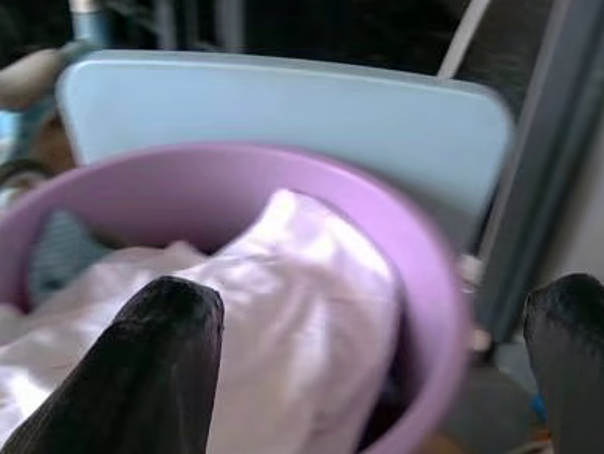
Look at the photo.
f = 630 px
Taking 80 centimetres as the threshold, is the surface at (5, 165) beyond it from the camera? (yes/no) yes
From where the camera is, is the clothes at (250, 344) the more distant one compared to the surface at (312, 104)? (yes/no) no
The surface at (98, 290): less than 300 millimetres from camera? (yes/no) no
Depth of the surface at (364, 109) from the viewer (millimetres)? 500 millimetres
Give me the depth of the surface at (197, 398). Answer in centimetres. 9 centimetres
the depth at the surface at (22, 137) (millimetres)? 1270 millimetres
